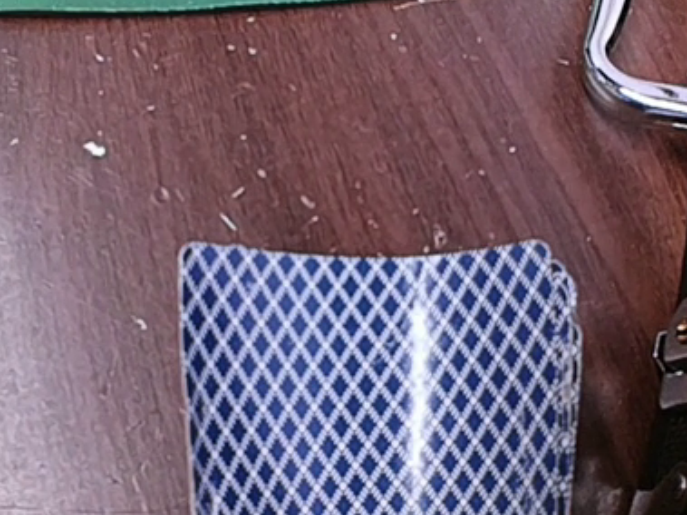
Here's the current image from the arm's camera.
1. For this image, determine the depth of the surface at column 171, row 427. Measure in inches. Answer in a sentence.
In camera coordinates, the surface at column 171, row 427 has a depth of 4.3 in.
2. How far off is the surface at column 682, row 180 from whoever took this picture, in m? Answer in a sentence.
The camera sees the surface at column 682, row 180 at a depth of 0.145 m.
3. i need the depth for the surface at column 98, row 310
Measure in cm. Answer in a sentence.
In camera coordinates, the surface at column 98, row 310 has a depth of 11.5 cm.
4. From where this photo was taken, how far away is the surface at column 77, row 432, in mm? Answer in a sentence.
Seen from the camera, the surface at column 77, row 432 lies at a depth of 107 mm.
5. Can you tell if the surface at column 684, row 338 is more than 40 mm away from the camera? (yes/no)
yes
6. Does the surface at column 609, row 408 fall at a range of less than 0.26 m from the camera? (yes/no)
yes
